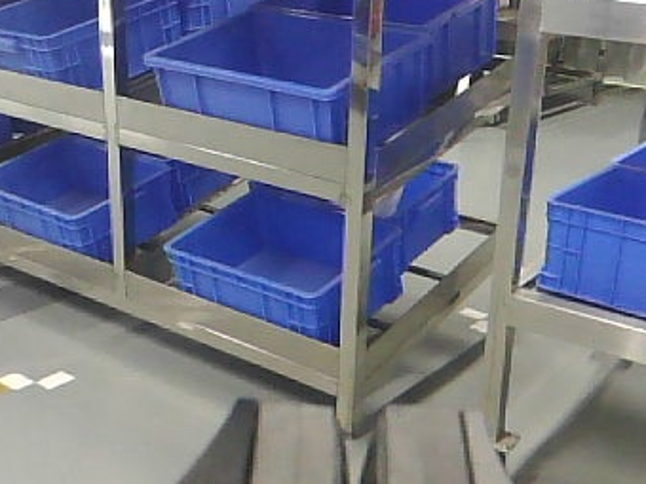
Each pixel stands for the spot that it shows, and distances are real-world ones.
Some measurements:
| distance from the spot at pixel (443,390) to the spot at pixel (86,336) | 3 feet. |
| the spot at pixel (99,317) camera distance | 8 feet. |
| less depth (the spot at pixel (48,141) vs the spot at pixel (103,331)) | The spot at pixel (103,331). |
